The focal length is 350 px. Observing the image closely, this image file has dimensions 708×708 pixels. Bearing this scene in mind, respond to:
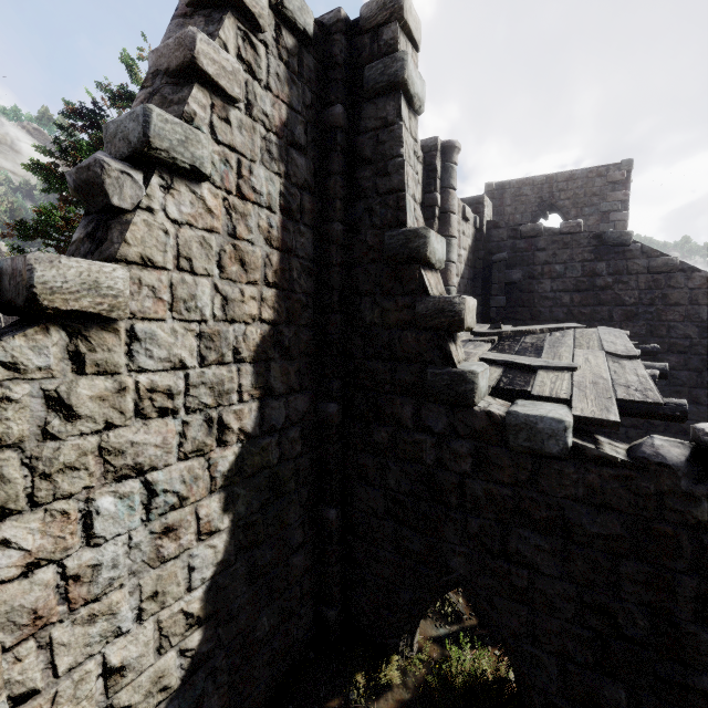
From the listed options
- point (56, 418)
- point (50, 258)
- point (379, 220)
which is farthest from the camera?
point (379, 220)

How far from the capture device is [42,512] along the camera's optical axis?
262cm

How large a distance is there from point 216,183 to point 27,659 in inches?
170

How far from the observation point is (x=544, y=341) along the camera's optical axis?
7863 mm

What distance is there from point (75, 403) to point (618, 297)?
1353 cm

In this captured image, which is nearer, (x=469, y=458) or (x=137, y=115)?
(x=137, y=115)

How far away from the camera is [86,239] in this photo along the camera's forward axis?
314 centimetres

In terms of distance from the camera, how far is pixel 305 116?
4922mm

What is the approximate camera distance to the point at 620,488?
3744 millimetres

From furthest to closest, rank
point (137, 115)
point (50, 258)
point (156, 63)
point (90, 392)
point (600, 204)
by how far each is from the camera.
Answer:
point (600, 204)
point (156, 63)
point (137, 115)
point (90, 392)
point (50, 258)

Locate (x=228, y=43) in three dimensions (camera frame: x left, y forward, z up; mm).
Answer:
(1347, 3797, 3328)

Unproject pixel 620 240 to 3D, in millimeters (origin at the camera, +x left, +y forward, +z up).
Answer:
(-8208, 10922, 3498)

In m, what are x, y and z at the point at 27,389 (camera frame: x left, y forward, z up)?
(2.32, 2.51, -0.26)

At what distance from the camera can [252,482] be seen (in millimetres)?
4395

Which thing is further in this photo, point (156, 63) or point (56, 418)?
point (156, 63)

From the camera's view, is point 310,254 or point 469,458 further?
point 310,254

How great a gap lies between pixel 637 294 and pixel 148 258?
1304cm

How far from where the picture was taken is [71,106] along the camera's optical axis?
379 inches

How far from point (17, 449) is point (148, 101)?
336 cm

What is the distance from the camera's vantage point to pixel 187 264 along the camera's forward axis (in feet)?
11.5

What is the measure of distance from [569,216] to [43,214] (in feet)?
62.5

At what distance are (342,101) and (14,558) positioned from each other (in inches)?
243

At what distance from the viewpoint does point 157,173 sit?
10.6ft
